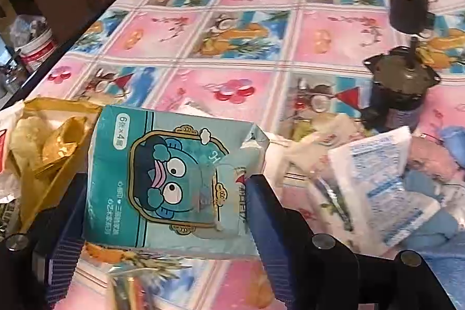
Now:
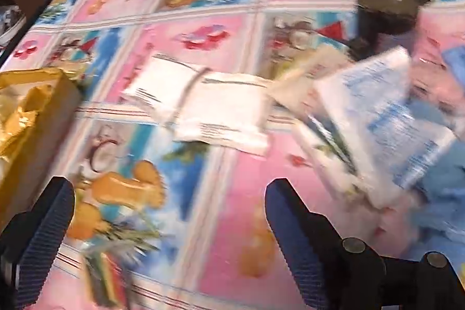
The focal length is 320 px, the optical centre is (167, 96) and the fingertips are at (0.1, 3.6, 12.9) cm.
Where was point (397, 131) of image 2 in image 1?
[390, 200]
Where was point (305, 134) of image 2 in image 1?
[314, 193]
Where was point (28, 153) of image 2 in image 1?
[63, 181]
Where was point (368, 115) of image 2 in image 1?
[368, 185]
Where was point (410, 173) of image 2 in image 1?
[396, 234]
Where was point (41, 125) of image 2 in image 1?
[77, 155]
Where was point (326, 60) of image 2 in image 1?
[339, 130]
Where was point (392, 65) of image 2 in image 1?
[395, 142]
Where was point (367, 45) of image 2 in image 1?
[377, 116]
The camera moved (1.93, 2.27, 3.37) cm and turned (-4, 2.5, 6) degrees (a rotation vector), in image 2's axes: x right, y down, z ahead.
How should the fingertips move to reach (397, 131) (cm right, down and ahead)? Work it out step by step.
Match in image 1: (390, 200)
Lens distortion: too large to triangulate
Depth: about 14.2 cm
Right of the camera: about 12.7 cm
Down from the camera: about 1.9 cm
Offset = (right, down, depth) - fingertips = (12.7, 1.9, 14.2) - (0.1, 3.6, 12.9) = (12.6, -1.7, 1.3) cm
Between the fingers? no
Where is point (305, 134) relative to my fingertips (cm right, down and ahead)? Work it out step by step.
Match in image 1: (314, 193)
Lens distortion: too large to triangulate
Depth: about 19.2 cm
Right of the camera: about 8.9 cm
Down from the camera: about 2.4 cm
Offset = (right, down, depth) - fingertips = (8.9, 2.4, 19.2) - (0.1, 3.6, 12.9) = (8.8, -1.2, 6.3) cm
Between the fingers? no
